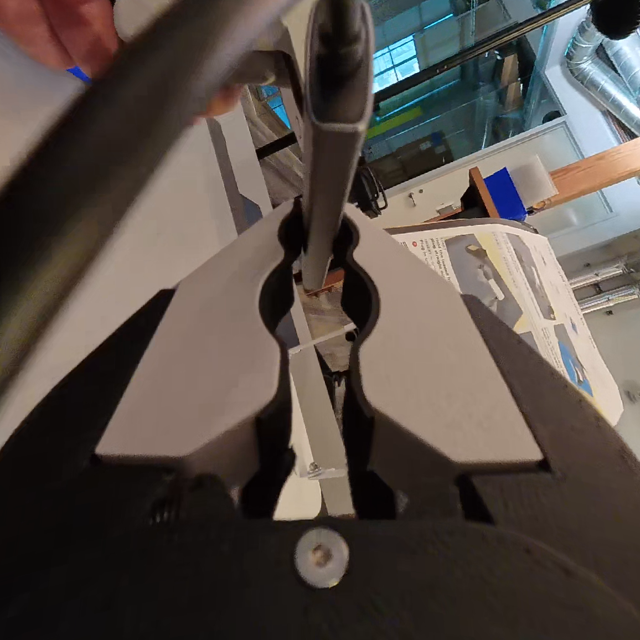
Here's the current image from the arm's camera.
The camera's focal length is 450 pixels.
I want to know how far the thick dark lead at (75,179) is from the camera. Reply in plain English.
The estimated depth of the thick dark lead at (75,179) from the camera is 35 mm.
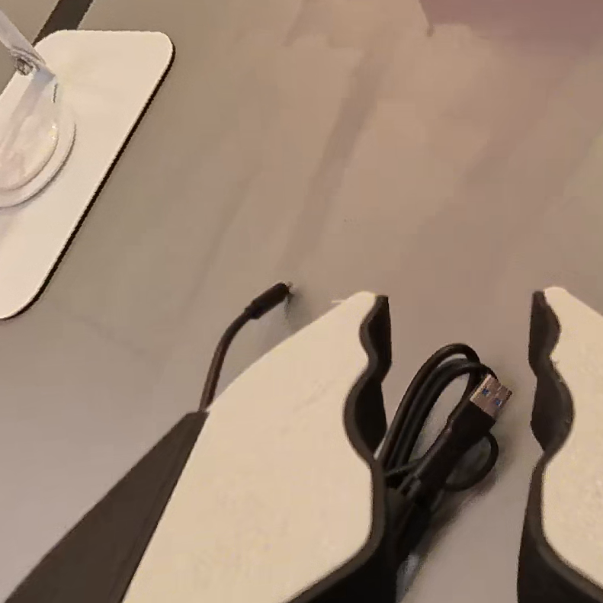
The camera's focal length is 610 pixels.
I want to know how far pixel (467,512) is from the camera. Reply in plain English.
The estimated depth of pixel (467,512) from the camera is 227 mm.
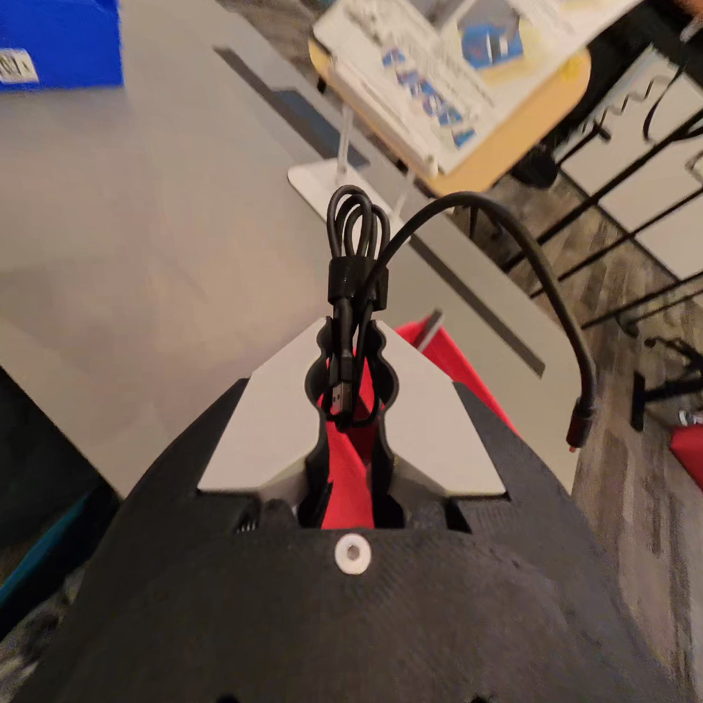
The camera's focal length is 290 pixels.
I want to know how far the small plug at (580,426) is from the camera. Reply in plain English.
The estimated depth of the small plug at (580,426) from the camera is 112 mm.
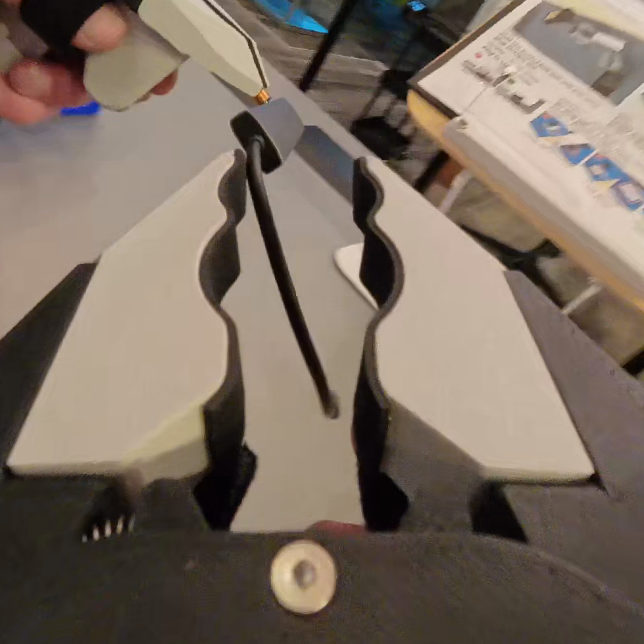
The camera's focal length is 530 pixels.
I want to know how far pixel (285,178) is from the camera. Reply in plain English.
The estimated depth of pixel (285,178) from the camera is 597 mm.
